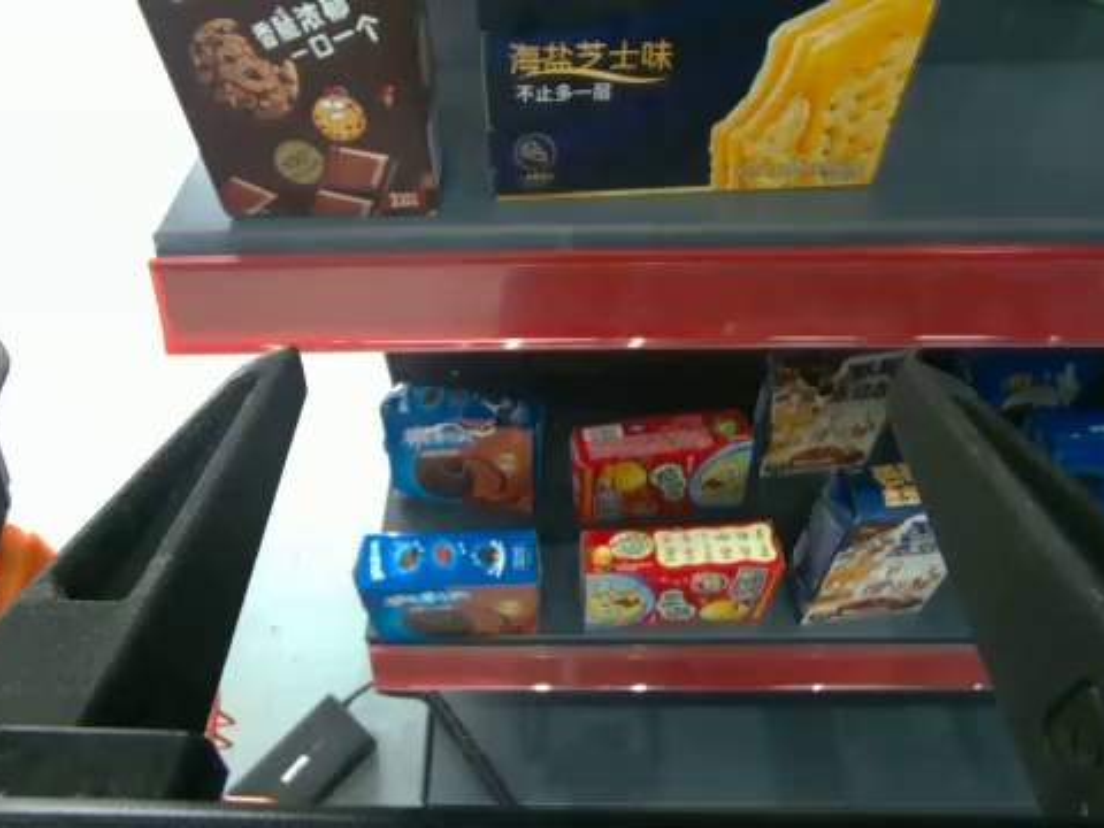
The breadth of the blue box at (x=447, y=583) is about 7.5 cm.
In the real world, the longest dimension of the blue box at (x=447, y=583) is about 12.3 cm.
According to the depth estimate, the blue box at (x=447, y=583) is 52.0 cm from the camera.
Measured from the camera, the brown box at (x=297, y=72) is 24.1 cm away.
